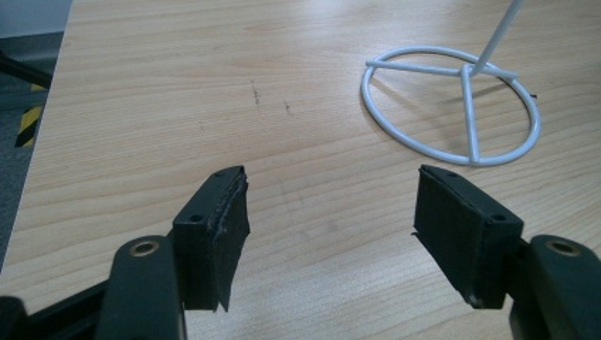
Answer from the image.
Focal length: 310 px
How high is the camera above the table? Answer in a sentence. The camera is at 158 millimetres.
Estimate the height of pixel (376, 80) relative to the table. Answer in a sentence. Its height is 0 millimetres.
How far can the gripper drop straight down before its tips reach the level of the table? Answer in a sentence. I'd estimate 63 millimetres.
